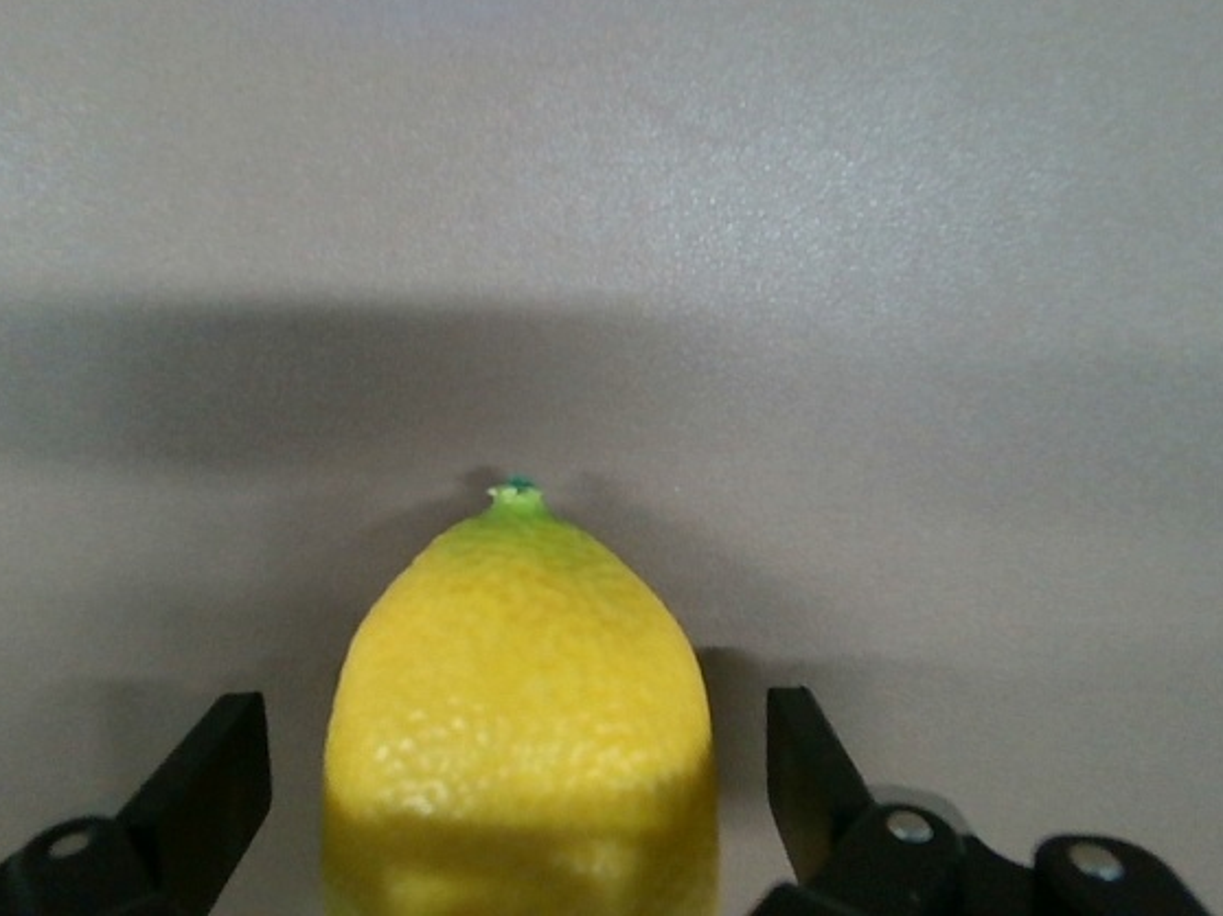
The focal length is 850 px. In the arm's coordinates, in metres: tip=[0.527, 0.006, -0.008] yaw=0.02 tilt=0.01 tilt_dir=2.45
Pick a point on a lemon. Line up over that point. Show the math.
Lemon: at (522, 768)
Going straight down, the gripper lands at: (518, 702)
Gap right in the picture: about 0.004 m
Gap up in the picture: about 0.020 m (measured parallel to the ground, though from here the point appears below the landing spot)
Picture right, in the arm's axes = (cos(yaw), sin(yaw)) = (cos(0.02), sin(0.02)) = (1.000, 0.020)
Picture up, in the arm's axes = (-sin(yaw), cos(yaw)) = (-0.020, 1.000)
Move = gap right * picture right + gap up * picture up = 0.004 * (1.000, 0.020) + 0.020 * (-0.020, 1.000) = (0.004, 0.020) m
New position = tip + move = (0.527, 0.006) + (0.004, 0.020) = (0.531, 0.026) m
Distance to move = sqrt(0.004^2 + 0.020^2) = 0.02040 m
Already lined up (within 0.02 m)? 0.02040 >= 0.02, so no
